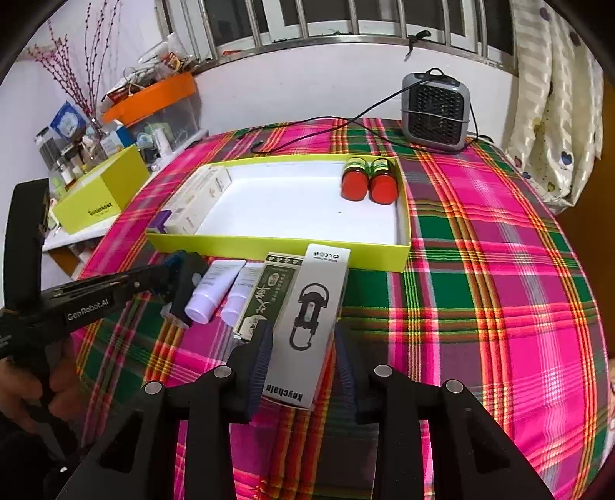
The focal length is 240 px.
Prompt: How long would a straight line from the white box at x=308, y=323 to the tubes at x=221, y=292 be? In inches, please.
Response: 3.6 inches

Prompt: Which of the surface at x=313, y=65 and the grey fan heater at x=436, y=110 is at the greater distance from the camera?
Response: That's the surface at x=313, y=65.

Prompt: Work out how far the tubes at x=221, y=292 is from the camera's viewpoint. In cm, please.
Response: Looks like 18.8 centimeters.

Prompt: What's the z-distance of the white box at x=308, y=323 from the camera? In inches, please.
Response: About 5.2 inches from the camera.

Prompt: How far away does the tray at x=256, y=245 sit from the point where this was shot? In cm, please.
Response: The depth is 20.0 centimeters.

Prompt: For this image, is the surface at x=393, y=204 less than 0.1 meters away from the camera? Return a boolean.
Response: false

